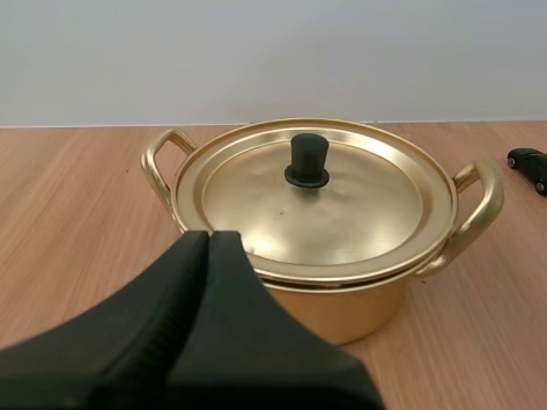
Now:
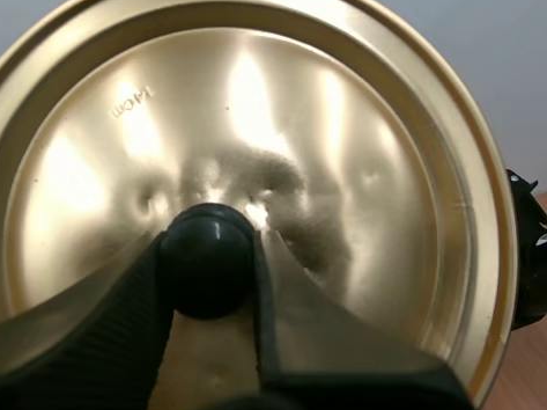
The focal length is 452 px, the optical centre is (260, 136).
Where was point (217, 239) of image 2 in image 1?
moved
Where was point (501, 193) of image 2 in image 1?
moved
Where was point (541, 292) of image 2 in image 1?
out of view
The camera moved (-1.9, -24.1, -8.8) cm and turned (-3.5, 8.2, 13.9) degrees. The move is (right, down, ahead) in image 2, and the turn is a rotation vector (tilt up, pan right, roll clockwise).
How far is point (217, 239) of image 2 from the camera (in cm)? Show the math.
In image 1: it moved, so can't triangulate
Depth by eye ≈ 11.7 cm
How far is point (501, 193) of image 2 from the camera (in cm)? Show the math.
In image 1: it moved, so can't triangulate
Depth by eye ≈ 13.1 cm
